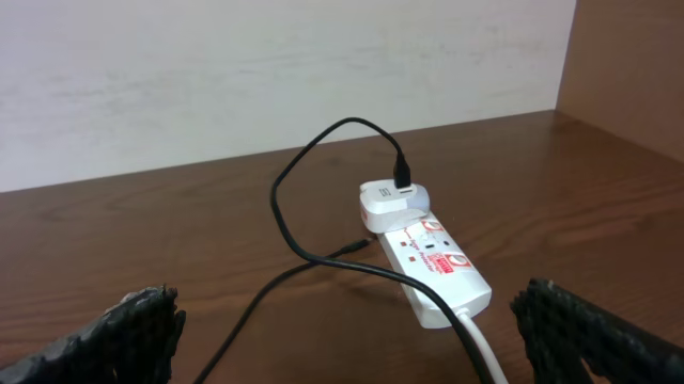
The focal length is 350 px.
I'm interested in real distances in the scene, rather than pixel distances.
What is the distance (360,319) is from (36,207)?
523mm

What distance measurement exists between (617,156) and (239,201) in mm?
529

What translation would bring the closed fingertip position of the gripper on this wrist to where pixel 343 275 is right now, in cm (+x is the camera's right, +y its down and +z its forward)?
(0.5, 4.8, 24.2)

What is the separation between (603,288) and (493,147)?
0.29 metres

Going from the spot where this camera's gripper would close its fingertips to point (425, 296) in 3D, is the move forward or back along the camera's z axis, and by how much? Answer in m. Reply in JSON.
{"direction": "forward", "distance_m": 0.173}

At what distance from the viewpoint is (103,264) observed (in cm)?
38.5

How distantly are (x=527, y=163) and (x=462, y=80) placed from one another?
202 millimetres

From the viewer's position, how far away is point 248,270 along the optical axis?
0.35 m

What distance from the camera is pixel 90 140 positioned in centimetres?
53.9

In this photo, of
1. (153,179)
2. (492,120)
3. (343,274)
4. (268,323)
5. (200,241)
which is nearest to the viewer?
(268,323)

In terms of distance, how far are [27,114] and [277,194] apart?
0.39 m

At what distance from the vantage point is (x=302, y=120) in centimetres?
58.8

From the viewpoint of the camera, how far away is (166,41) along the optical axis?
1.622ft

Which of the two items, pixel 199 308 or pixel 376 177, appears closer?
pixel 199 308

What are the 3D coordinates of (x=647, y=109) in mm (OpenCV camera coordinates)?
(449, -118, 500)

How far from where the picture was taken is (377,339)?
0.898ft

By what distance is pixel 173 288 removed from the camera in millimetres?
341

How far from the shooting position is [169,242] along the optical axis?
407 millimetres

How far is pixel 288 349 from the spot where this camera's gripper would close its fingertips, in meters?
0.20

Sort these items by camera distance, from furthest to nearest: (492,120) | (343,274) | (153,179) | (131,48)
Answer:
(492,120) → (153,179) → (131,48) → (343,274)

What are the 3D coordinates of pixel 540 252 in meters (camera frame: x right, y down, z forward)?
(0.197, 0.061, 0.337)

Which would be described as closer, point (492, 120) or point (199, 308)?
point (199, 308)

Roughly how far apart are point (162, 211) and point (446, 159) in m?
0.41

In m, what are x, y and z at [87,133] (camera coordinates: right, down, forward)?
(-0.391, -0.088, 0.533)

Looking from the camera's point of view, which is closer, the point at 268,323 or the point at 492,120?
the point at 268,323

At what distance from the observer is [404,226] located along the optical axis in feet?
1.12

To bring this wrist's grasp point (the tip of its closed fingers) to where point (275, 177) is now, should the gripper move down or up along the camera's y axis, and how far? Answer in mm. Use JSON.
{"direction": "up", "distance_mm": 54}
